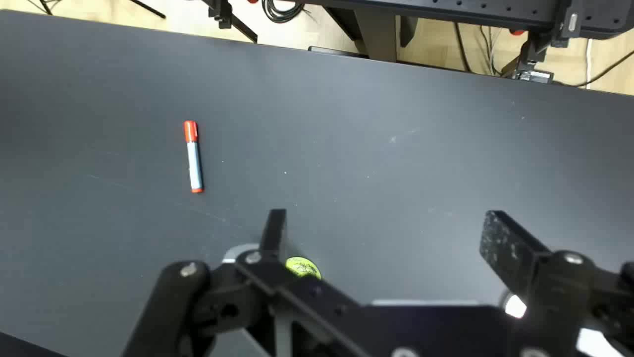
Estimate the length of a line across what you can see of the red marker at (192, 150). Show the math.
True size: about 13.2 cm
Edge pixels: (190, 120), (197, 193)
Apparent size = sqrt((197 - 190)^2 + (193 - 120)^2) = 73 px
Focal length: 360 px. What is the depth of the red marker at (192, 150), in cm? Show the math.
Depth = focal length * true size / apparent size = 360 * 13.2 / 73 = 65.1 cm
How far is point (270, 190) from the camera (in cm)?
65.0
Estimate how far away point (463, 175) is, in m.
0.580
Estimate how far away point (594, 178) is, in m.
0.542
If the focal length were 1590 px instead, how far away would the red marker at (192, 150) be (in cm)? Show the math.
Depth = focal length * true size / apparent size = 1590 * 13.2 / 73 = 287.5 cm
